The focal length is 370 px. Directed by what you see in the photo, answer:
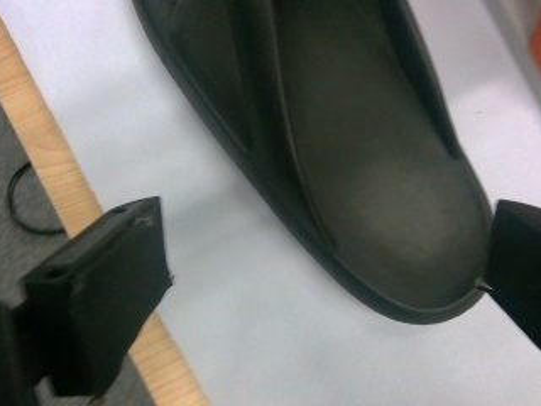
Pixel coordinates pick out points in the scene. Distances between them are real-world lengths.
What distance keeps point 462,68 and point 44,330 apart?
0.23m

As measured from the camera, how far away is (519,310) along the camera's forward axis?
3.24 inches

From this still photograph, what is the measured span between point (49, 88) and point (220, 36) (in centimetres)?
10.3

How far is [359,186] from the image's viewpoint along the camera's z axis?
187mm

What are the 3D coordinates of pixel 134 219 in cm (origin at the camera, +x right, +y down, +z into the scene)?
(-3.0, 0.4, 8.3)

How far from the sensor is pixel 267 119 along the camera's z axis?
0.539 ft

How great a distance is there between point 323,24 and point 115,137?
13.0 centimetres

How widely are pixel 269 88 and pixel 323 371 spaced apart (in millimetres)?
152

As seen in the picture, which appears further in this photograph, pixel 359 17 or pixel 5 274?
pixel 5 274

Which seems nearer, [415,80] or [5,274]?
[415,80]

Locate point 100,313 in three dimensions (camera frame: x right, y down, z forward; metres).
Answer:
(-0.031, 0.021, 0.069)

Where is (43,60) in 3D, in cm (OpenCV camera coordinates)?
(-12.8, -8.1, 21.4)

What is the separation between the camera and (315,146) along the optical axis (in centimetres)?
18.9

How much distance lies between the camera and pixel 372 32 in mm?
191

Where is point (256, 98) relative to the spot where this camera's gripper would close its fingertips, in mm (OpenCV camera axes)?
(-22, -54, 51)

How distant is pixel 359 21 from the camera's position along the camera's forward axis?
19.1 centimetres

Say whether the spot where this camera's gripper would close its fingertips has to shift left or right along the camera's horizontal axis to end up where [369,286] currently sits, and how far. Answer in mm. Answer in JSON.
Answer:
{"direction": "right", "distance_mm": 33}

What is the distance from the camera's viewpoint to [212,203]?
0.21 metres

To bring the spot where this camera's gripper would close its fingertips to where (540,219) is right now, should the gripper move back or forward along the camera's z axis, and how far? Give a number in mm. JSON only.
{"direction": "back", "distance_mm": 34}

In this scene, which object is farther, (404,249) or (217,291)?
(217,291)

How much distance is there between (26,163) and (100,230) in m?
0.99

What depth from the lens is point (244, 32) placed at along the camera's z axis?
15.3cm

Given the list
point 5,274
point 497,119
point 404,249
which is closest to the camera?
point 404,249

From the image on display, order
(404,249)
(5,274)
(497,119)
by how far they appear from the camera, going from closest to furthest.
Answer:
(404,249) → (497,119) → (5,274)

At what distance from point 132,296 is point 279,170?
4.15 inches

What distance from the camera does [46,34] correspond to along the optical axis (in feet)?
0.70

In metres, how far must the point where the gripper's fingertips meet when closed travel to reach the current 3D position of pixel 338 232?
0.07
